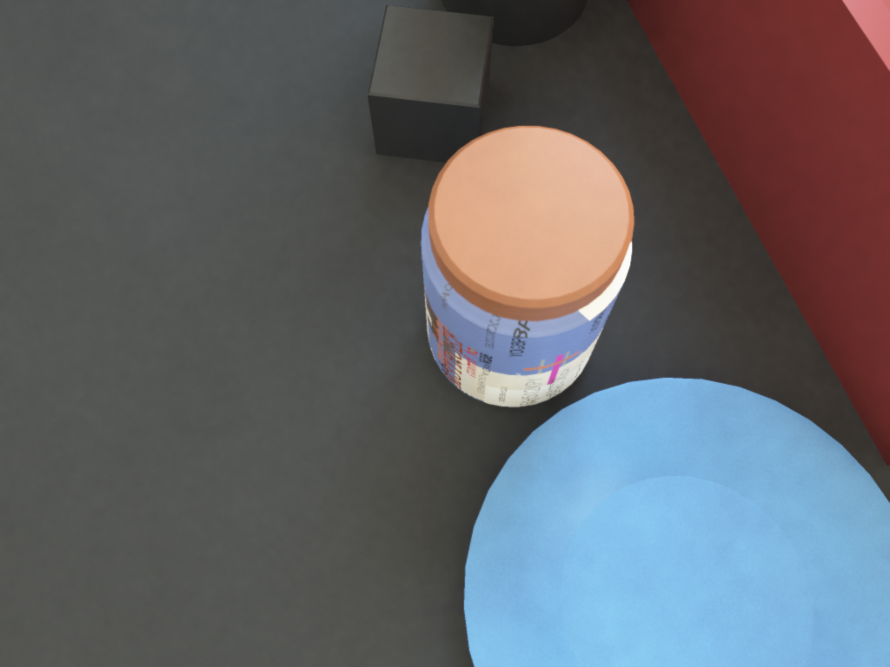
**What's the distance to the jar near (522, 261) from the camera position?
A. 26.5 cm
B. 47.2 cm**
A

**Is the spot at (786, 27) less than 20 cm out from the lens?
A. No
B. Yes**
A

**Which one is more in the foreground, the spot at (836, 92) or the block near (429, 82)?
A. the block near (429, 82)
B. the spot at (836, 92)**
B

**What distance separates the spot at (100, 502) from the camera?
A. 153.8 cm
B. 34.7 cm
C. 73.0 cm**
B

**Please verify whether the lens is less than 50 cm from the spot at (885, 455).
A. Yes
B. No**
A

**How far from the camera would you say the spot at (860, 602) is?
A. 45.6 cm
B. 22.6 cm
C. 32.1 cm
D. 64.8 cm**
C

